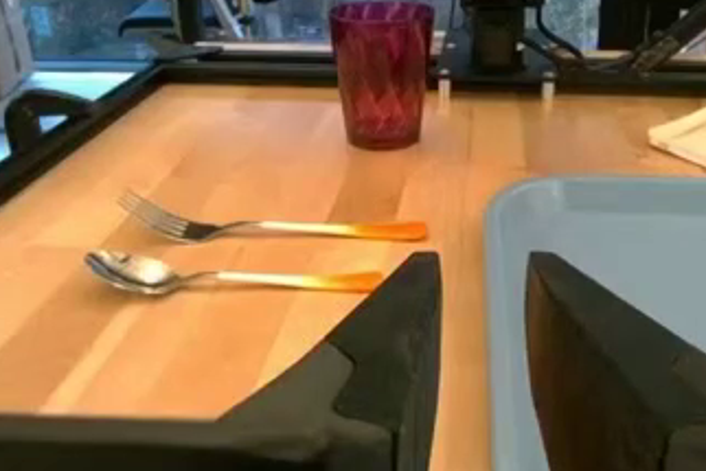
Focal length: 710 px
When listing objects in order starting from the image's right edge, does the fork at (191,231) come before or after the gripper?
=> After.
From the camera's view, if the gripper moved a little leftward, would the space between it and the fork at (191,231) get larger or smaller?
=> Smaller.
